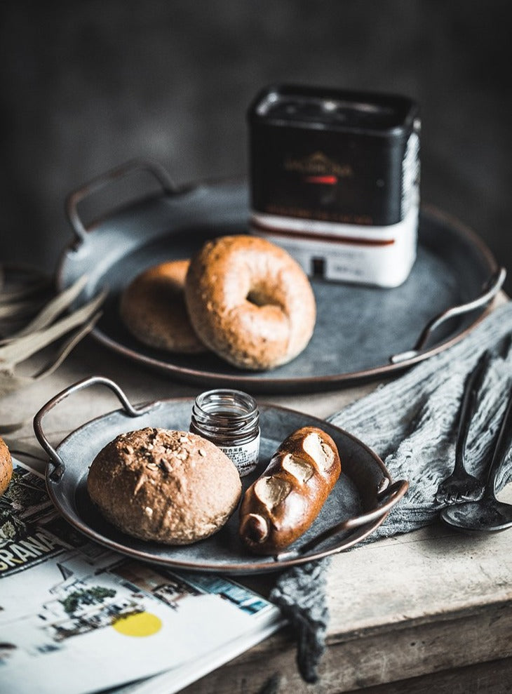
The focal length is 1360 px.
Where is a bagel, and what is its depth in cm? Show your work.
Location: (250, 301)
Edge pixels: (203, 246), (296, 356)
Apparent size = √((296 - 203)² + (356 - 246)²) = 144 px
Physical size ≈ 8.5 cm
Depth = focal length × physical size / apparent size = 1360 × 8.5 / 144 = 80.3 cm
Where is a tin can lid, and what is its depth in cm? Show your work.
Location: (334, 109)
Edge pixels: (250, 105), (419, 116)
Apparent size = √((419 - 250)² + (116 - 105)²) = 169 px
Physical size ≈ 11.1 cm
Depth = focal length × physical size / apparent size = 1360 × 11.1 / 169 = 89.3 cm
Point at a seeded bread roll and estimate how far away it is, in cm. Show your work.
Location: (164, 485)
Edge pixels: (88, 474), (238, 496)
Apparent size = √((238 - 88)² + (496 - 474)²) = 152 px
Physical size ≈ 7.3 cm
Depth = focal length × physical size / apparent size = 1360 × 7.3 / 152 = 65.3 cm
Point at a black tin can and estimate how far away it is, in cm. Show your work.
Location: (337, 179)
Edge pixels: (288, 85), (392, 284)
Apparent size = √((392 - 288)² + (284 - 85)²) = 225 px
Physical size ≈ 14.6 cm
Depth = focal length × physical size / apparent size = 1360 × 14.6 / 225 = 88.2 cm
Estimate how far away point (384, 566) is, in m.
0.669
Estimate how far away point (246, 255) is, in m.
0.818
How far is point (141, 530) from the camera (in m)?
0.649
